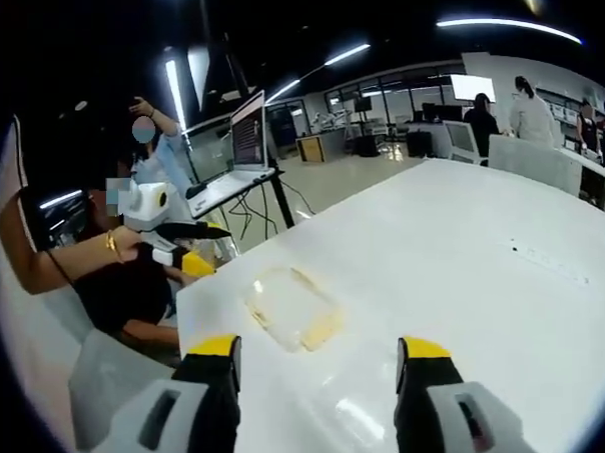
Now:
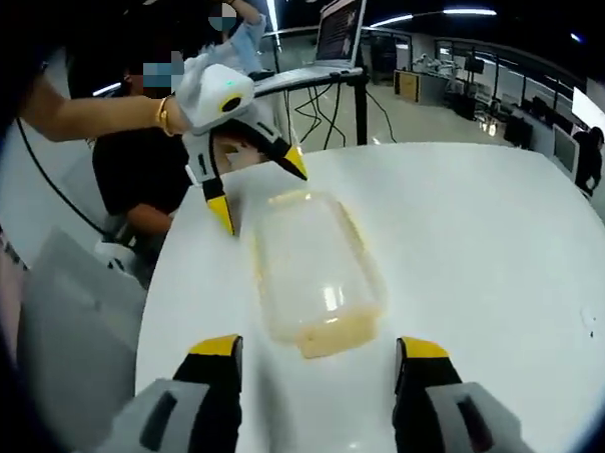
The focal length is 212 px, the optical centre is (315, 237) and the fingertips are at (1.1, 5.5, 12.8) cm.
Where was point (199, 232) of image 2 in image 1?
[204, 316]
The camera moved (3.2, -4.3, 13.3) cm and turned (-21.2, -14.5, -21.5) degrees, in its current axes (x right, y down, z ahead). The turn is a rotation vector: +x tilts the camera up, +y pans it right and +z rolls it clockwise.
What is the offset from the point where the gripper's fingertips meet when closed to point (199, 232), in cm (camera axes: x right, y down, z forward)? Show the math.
Same point in image 1: (204, 316)
Lens distortion: too large to triangulate
Depth by eye ~ 26.1 cm
Right of the camera ~ -16.0 cm
Down from the camera ~ -0.6 cm
Offset = (right, down, depth) - fingertips = (-16.0, -0.6, 26.1) - (1.1, 5.5, 12.8) = (-17.1, -6.1, 13.3) cm
Between the fingers? no
